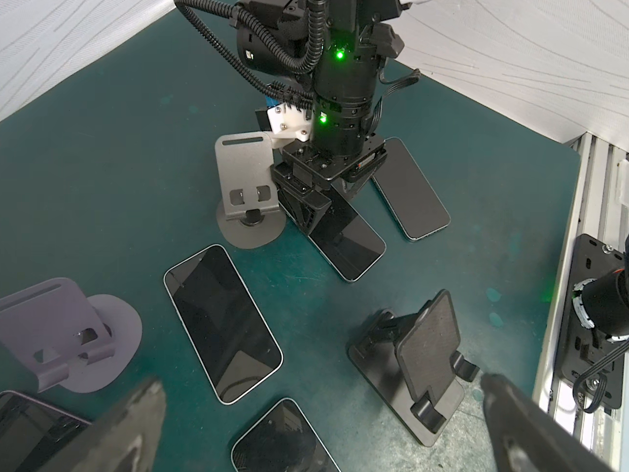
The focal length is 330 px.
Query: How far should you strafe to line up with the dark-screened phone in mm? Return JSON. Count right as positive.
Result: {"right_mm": 30}
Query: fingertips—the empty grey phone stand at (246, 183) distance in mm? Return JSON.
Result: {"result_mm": 275}
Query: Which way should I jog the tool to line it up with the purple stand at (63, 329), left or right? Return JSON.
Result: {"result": "left"}
